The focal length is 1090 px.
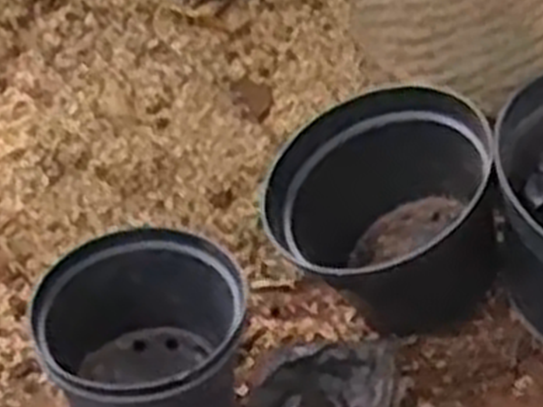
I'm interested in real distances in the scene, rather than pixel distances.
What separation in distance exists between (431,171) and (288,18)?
0.216 m

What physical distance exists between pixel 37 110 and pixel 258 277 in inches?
9.71

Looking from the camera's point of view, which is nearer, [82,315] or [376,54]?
[82,315]

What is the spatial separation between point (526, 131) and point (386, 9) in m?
0.186

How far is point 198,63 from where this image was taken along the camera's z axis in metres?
1.025

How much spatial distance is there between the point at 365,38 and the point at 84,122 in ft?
0.892

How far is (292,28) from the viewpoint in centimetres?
105.5

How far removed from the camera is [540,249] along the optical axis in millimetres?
788

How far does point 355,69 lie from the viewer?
1.053 metres

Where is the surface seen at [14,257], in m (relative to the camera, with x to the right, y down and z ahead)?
(-0.220, 0.045, 0.981)

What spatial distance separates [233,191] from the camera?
3.300ft

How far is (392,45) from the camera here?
3.293 ft

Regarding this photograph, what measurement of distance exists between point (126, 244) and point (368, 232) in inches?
9.36

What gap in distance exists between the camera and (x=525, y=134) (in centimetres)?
88.7

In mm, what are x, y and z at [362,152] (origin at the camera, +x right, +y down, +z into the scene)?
(79, -44, 947)

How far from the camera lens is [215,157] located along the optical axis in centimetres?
100.6

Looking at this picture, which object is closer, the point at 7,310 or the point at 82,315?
the point at 82,315

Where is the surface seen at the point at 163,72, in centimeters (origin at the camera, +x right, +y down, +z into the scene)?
(-9.8, -12.1, 101.5)

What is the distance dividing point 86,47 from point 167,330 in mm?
280

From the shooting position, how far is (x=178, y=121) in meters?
1.005
